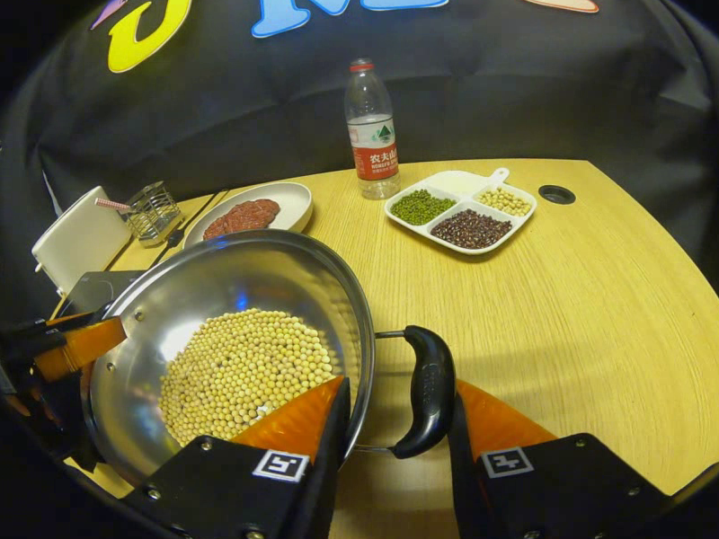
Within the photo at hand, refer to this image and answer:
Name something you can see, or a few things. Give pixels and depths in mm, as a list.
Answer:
- steel pot (233,278): 253 mm
- divided dish (463,212): 317 mm
- bottle (369,130): 327 mm

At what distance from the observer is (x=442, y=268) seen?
26.9 centimetres

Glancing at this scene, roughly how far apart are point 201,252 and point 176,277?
0.132ft

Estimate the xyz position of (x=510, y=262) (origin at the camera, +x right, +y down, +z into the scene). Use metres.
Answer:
(0.145, -0.007, 0.251)

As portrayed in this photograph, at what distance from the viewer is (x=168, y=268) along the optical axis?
24.1 cm

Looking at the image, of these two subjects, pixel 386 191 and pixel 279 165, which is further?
pixel 279 165

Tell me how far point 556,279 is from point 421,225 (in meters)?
0.155

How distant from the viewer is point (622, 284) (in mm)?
189

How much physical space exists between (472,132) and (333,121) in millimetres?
243

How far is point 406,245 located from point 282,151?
0.361 meters

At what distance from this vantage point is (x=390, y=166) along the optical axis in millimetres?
370

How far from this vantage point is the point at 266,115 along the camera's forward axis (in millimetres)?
446

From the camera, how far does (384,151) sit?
1.146 ft

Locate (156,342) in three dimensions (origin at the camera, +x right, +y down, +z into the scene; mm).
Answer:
(-203, 82, 225)

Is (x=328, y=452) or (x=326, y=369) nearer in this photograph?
(x=328, y=452)

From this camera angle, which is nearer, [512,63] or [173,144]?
[512,63]

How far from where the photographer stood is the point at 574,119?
0.334m

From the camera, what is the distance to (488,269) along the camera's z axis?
0.253 meters
